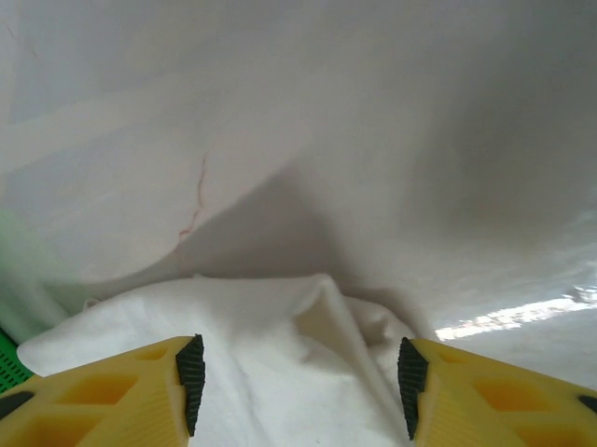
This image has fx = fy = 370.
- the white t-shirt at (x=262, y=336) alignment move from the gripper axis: left: 1.4 cm / down: 2.5 cm
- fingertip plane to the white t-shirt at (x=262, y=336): 3.2 cm
